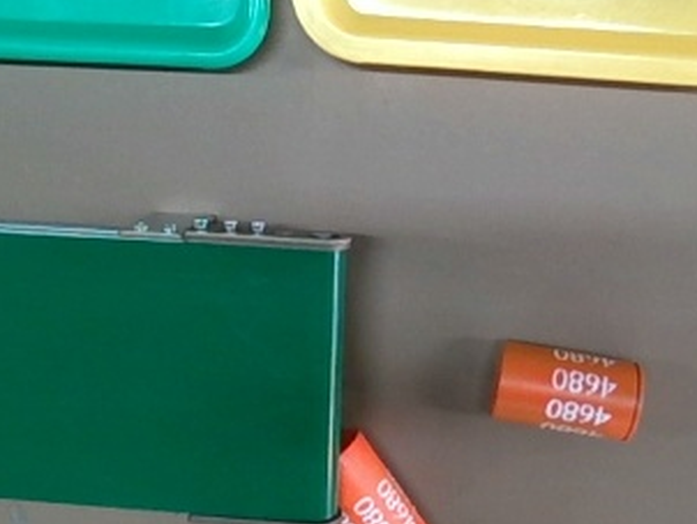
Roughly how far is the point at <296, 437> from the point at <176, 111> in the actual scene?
about 19.3 cm
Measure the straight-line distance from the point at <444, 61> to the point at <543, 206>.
about 9.8 cm
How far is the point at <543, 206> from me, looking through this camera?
about 49.5 cm
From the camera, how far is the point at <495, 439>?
about 52.8 cm
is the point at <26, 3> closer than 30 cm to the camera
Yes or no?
no
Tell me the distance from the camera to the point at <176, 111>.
about 51.1 cm
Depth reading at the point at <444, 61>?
about 46.5 cm
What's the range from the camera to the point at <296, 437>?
about 47.0 cm
